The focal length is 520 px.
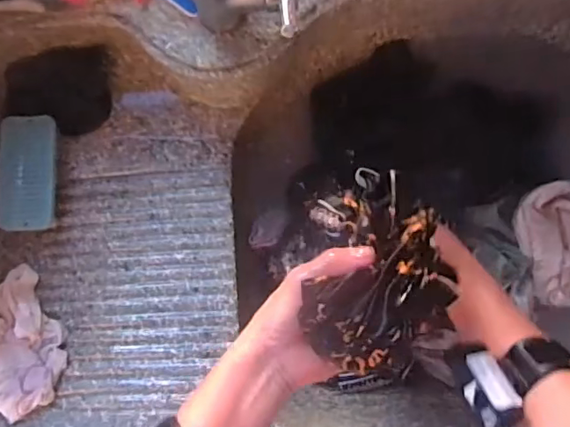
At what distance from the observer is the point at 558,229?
2.253 ft

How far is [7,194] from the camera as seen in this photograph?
59.0 centimetres

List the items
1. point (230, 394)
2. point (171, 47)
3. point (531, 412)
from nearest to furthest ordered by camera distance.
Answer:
point (230, 394) → point (531, 412) → point (171, 47)

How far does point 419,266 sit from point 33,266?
45.8 cm

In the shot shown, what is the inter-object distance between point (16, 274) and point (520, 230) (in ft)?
2.014

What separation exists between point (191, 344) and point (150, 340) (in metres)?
0.047

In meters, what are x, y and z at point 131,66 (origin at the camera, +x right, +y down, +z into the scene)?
(-0.195, -0.183, 0.644)

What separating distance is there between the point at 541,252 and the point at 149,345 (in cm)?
48.9

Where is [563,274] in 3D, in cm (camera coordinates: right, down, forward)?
(34.0, 7.7, 67.7)

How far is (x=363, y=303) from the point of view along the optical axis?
37.1 cm

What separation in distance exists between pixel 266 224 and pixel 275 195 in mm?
41

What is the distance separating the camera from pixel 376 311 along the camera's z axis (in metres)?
0.371

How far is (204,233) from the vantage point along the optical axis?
61.8 centimetres

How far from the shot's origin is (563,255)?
27.28 inches

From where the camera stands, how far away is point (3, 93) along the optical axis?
607 millimetres

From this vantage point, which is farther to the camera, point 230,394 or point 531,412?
point 531,412

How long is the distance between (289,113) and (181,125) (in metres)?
0.147

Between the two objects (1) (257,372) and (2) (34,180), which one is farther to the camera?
(2) (34,180)

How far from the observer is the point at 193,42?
1.788 ft

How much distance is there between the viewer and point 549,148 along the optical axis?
2.297 feet

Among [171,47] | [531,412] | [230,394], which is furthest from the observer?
[171,47]

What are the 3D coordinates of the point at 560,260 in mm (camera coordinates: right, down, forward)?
(335, 59, 673)
